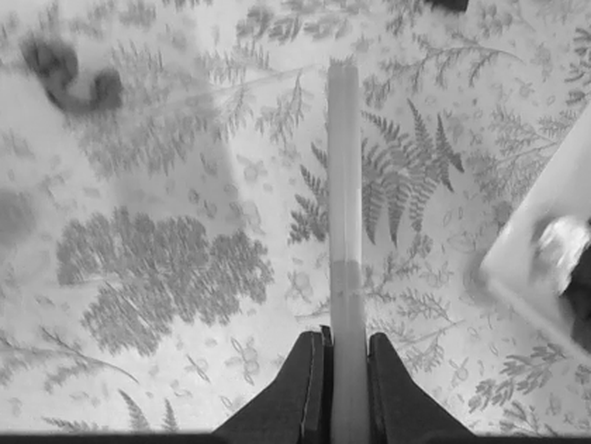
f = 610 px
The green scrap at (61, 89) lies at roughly 36.9 centimeters from the camera.
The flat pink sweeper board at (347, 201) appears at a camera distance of 18.1 centimeters.
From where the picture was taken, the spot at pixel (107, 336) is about 37.4 centimeters away.
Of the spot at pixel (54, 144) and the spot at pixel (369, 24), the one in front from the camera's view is the spot at pixel (54, 144).
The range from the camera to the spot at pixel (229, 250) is 40.4 centimeters.
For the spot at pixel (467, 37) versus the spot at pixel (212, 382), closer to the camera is the spot at pixel (212, 382).
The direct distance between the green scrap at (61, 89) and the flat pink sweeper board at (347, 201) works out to 25.0 centimeters.
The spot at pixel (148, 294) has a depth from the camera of 38.4 centimeters.
